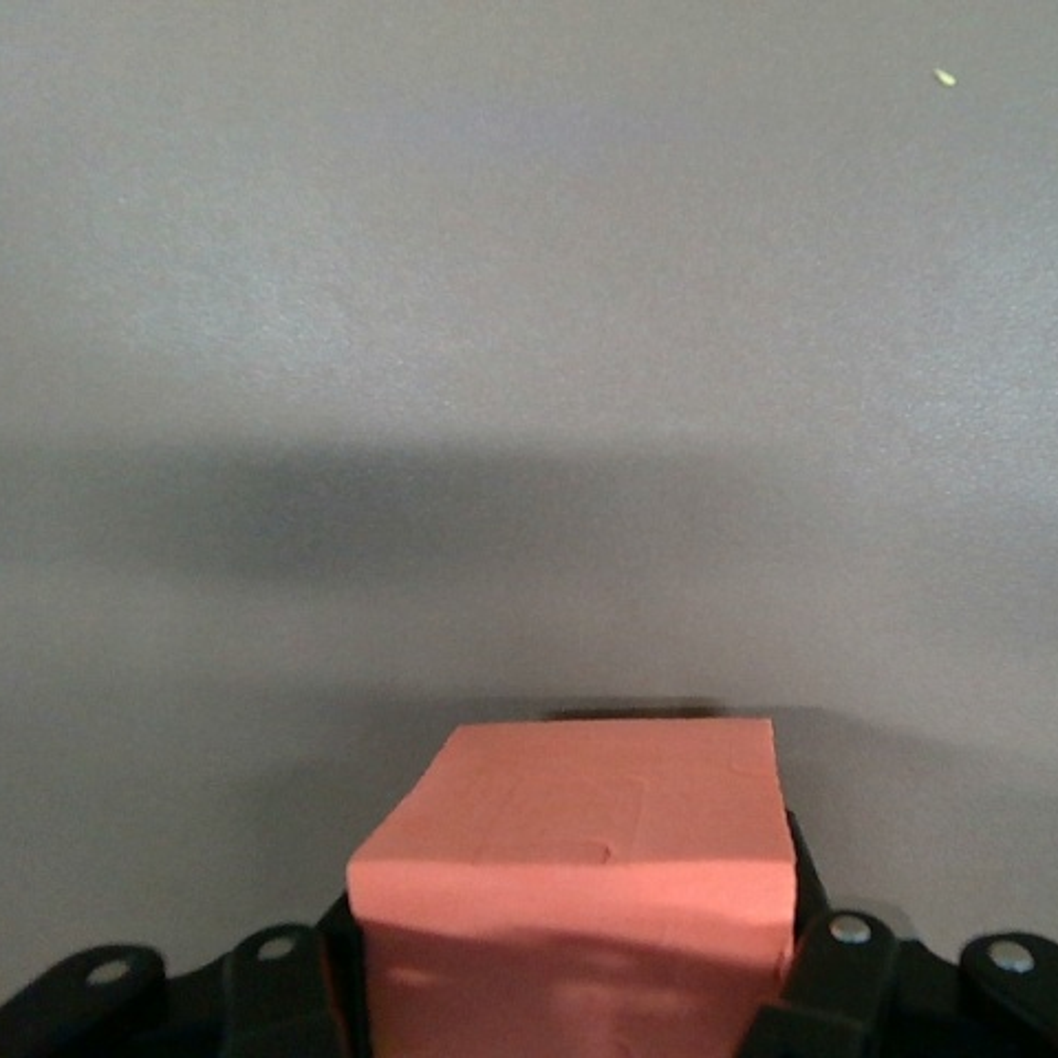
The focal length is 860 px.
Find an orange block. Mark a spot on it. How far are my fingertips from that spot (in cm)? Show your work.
Where the fingertips would meet: pixel (598, 843), depth ≈ 16.4 cm
Orange block: pixel (578, 887), depth ≈ 11.1 cm
Ahead = object depth - fingertip depth = 11.1 - 16.4 = -5.3 cm
Right of the fingertips ≈ 0.1 cm
Down from the fingertips ≈ -1.3 cm
Straight-line distance = √(ahead² + right² + down²) = √((-5.3)² + 0.1² + (-1.3)²) = 5.5 cm
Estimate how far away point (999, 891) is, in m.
0.185
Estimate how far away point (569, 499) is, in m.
0.187
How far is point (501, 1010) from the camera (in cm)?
11.5
